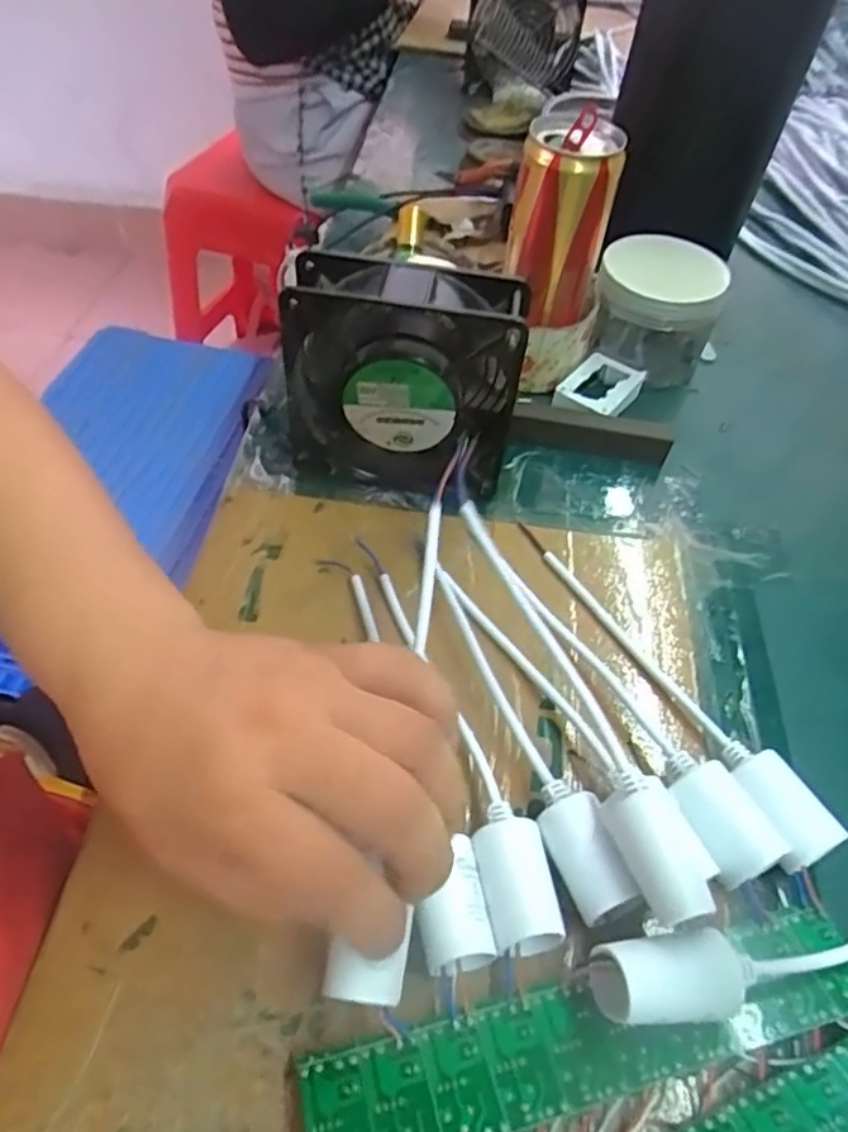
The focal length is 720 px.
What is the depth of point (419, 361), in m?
0.367
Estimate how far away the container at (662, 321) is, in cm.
49.8
